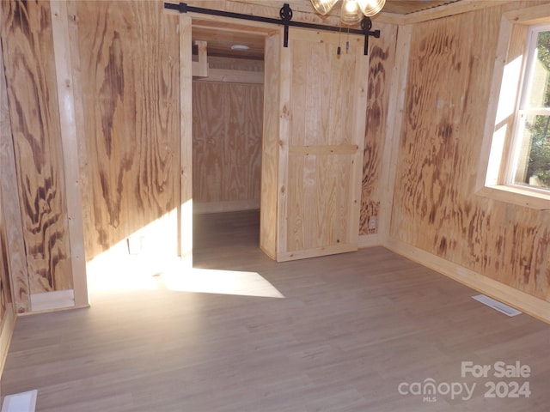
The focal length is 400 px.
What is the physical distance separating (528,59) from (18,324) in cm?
407

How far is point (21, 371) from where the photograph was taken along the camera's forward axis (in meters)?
2.18

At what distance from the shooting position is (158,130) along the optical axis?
327 centimetres

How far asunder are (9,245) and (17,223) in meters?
0.16

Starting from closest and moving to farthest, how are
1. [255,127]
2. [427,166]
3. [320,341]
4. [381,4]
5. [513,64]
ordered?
[381,4] → [320,341] → [513,64] → [427,166] → [255,127]

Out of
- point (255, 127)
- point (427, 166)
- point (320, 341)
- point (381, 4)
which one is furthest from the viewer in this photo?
point (255, 127)

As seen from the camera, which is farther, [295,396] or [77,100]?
[77,100]

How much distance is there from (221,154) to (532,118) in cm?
375

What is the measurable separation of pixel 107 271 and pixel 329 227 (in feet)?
6.81

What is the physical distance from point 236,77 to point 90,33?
2.68 meters

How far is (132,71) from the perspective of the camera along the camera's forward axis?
10.2 ft

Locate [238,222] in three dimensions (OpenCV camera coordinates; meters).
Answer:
(-0.47, 0.21, 5.18)

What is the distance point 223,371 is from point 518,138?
9.16 feet

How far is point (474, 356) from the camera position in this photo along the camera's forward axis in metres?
2.43

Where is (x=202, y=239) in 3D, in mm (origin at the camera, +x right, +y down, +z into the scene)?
(-804, 376, 4473)

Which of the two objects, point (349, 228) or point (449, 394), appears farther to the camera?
point (349, 228)

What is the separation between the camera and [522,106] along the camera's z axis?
3.12 metres

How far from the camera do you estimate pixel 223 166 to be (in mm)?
5723

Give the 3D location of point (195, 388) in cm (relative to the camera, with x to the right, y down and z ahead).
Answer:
(-41, 94, 208)

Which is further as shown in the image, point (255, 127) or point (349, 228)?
point (255, 127)

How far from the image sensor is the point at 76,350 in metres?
2.38

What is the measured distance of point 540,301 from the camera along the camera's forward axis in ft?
9.50

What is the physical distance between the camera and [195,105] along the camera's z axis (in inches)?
212
